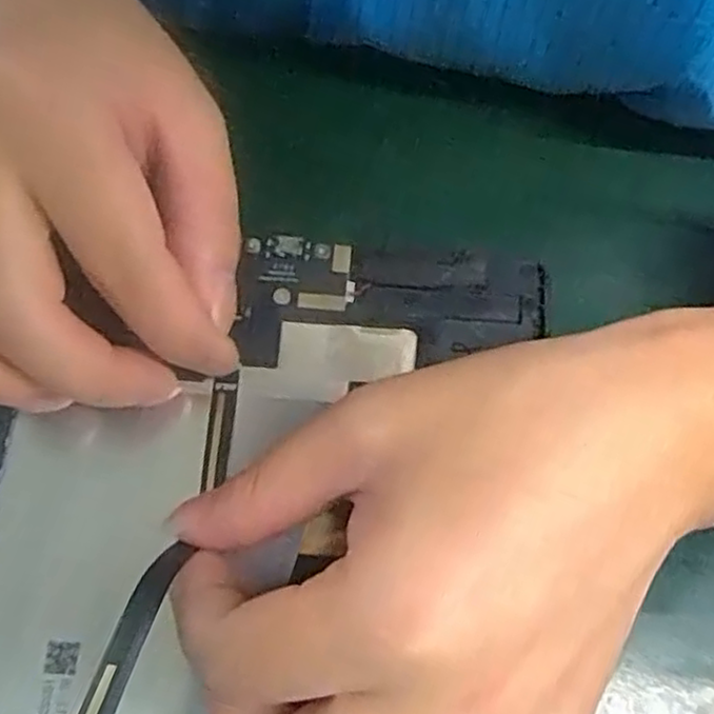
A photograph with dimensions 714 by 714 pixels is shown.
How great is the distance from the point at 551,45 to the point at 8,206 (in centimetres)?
16.1

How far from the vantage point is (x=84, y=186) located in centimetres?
17.0

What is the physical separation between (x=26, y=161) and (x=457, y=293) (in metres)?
0.12

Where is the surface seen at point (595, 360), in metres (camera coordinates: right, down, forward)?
(0.051, 0.001, 0.163)

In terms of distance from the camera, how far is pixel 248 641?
141 mm

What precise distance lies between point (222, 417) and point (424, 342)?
60 millimetres

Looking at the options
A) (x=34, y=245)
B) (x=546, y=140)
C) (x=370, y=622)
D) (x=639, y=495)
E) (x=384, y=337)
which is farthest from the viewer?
(x=546, y=140)

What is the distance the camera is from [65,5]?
192mm

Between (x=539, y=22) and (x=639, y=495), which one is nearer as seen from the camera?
(x=639, y=495)

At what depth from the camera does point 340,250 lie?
0.22 m

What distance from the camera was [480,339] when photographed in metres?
0.21

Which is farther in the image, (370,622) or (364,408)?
(364,408)

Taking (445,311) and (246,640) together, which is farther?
(445,311)

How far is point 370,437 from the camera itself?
0.16 meters

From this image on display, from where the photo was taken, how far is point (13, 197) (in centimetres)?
17.1

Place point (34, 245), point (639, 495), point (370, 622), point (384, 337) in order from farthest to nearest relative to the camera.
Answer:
1. point (384, 337)
2. point (34, 245)
3. point (639, 495)
4. point (370, 622)

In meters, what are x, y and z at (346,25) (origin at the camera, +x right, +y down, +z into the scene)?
(-0.003, -0.105, 0.251)

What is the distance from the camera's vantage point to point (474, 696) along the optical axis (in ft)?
0.45

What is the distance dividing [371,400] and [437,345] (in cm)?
5.2

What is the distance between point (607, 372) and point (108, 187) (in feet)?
0.38

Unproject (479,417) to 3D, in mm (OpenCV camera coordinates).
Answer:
(25, 13, 154)

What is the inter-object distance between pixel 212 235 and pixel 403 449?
8.1cm

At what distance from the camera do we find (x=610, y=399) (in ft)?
0.51
